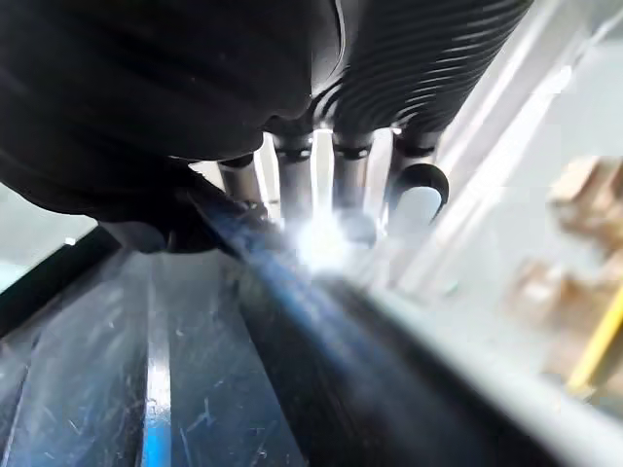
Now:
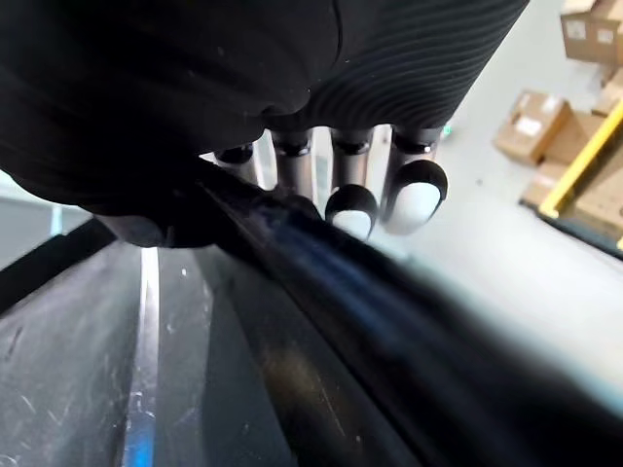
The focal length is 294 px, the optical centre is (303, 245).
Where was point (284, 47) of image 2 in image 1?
on the gripper
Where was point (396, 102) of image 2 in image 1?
on the gripper
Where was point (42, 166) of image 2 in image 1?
on the gripper
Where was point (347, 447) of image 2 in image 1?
on the gripper
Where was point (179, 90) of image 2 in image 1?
on the gripper
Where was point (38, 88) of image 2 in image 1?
on the gripper
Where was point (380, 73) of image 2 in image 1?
on the gripper
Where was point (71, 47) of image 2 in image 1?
on the gripper
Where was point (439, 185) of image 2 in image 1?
on the gripper
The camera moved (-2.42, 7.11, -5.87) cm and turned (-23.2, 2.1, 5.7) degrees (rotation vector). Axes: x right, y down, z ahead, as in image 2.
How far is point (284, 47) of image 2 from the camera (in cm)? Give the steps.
In image 1: it moves with the camera, so can't triangulate
Estimated depth ≈ 4.7 cm
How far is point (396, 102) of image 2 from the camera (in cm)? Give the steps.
In image 1: it moves with the camera, so can't triangulate
Estimated depth ≈ 8.1 cm
